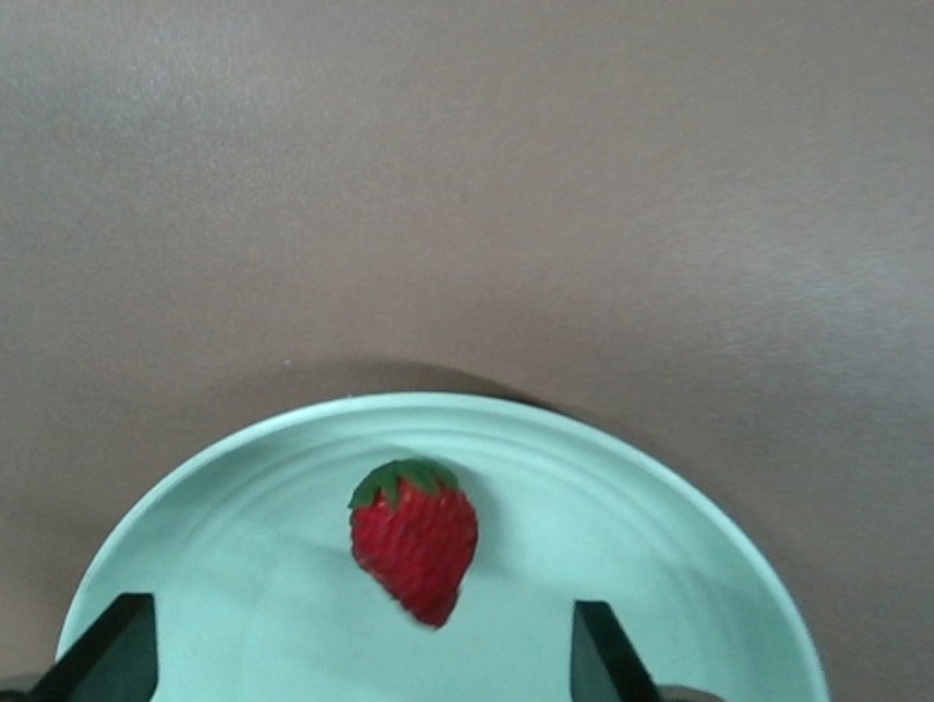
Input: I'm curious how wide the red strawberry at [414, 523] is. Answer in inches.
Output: Approximately 1.3 in.
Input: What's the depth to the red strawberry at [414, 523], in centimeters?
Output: Its depth is about 17.0 cm.
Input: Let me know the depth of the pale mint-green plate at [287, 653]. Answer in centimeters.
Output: 20.1 cm or so.
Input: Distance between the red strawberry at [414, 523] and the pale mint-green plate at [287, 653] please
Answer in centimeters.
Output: Approximately 6.5 cm.
